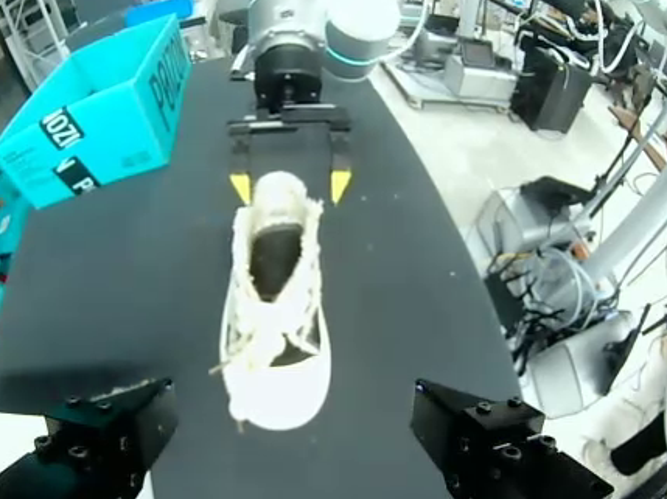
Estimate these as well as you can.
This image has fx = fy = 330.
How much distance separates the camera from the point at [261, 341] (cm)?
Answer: 23.3
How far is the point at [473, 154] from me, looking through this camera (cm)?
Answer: 162.7
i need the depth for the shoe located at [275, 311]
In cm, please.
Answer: 23.6
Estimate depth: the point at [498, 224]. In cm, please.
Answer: 104.9
